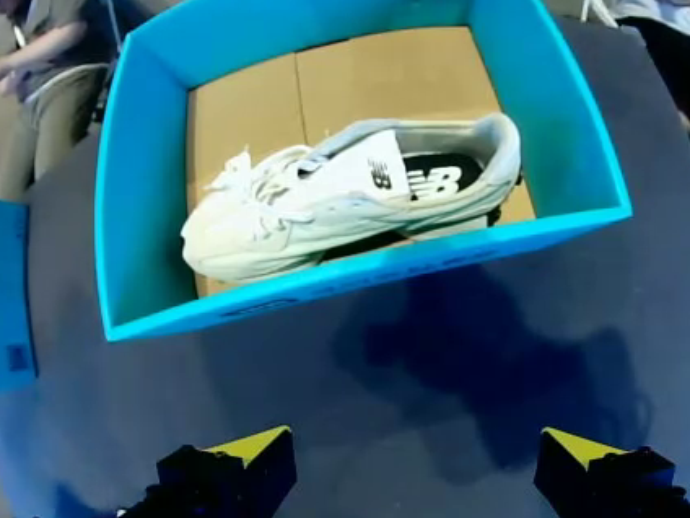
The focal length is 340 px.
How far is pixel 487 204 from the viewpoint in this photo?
22.7 centimetres

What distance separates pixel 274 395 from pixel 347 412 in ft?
0.25

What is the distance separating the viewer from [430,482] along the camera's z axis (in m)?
0.29

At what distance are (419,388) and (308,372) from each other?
108 millimetres

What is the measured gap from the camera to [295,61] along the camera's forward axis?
14.20 inches

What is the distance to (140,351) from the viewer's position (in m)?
0.35

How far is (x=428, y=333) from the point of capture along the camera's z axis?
30.6 centimetres

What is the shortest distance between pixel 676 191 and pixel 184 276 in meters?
0.59

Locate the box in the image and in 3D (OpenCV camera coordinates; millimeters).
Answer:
(365,264), at (11, 3, 181)

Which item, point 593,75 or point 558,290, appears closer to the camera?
point 558,290

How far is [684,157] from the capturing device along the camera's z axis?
28.5cm

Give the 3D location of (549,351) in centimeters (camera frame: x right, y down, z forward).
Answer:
(20.1, 8.8, 28.6)

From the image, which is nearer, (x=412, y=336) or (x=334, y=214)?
(x=334, y=214)

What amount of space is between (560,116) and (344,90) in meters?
0.22

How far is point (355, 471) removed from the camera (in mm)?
299

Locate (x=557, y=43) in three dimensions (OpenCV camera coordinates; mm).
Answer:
(146, -175, 188)

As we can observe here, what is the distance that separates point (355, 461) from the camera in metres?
0.30

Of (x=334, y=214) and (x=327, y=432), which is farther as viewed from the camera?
(x=327, y=432)
